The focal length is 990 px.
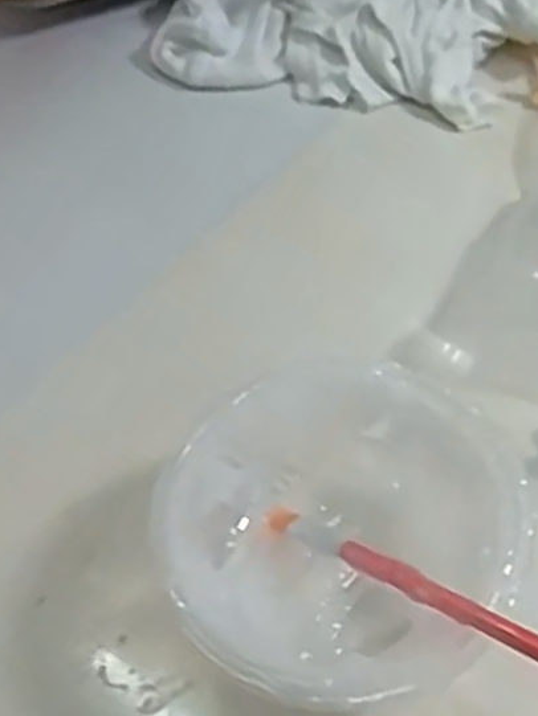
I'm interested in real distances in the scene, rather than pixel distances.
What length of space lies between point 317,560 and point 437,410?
0.074m

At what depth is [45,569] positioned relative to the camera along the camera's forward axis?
1.192 feet

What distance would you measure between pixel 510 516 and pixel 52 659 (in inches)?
6.53

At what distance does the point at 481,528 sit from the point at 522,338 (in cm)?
12.4

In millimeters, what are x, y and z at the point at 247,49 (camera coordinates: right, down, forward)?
(-11, -159, 514)

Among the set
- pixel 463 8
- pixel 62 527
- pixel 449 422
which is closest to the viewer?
pixel 449 422

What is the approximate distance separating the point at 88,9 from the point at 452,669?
401 mm

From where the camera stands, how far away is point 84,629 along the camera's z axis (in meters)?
0.348

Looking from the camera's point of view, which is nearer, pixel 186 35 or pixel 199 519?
pixel 199 519

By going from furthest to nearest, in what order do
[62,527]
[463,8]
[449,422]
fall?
1. [463,8]
2. [62,527]
3. [449,422]

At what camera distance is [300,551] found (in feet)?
1.168

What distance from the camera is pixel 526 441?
1.247 ft

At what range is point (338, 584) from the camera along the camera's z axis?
34.5 centimetres

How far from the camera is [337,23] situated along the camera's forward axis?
49.9cm

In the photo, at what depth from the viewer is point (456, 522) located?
31.7cm

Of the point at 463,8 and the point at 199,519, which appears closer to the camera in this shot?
the point at 199,519

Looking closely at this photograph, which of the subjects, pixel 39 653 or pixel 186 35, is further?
pixel 186 35

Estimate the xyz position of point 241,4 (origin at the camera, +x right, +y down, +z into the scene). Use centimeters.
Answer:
(-1.4, -19.4, 54.9)

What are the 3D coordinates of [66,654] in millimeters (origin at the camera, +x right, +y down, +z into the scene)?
(-69, 103, 344)

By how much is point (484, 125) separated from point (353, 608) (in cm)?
25.8

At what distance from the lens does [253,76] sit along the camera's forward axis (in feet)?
1.671

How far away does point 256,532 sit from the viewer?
35.3cm

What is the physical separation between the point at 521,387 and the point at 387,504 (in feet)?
0.259
